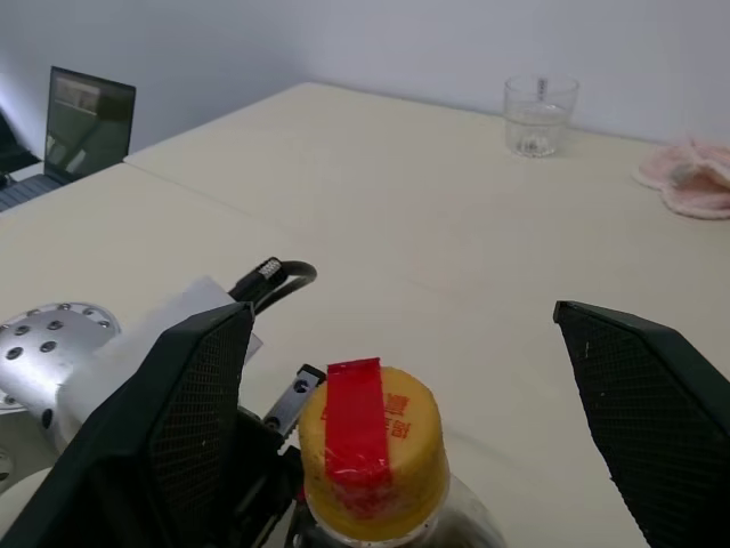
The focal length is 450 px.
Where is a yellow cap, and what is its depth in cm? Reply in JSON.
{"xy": [419, 467], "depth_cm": 8.6}
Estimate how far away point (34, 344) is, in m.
0.180
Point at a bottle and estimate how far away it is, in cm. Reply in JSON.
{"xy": [408, 502], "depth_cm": 8.8}
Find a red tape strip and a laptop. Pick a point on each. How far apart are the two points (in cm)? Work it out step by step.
Red tape strip: pixel (356, 434), depth ≈ 9.0 cm
Laptop: pixel (89, 107), depth ≈ 88.0 cm
Difference in the image plane ≈ 64.4 cm
Depth difference = 88.0 - 9.0 = 79.0 cm
Total distance = sqrt(difference in the image plane^2 + depth difference^2) = sqrt(64.4^2 + 79.0^2) = 101.9 cm
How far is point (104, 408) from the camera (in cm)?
6.4
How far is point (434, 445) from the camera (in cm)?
8.9
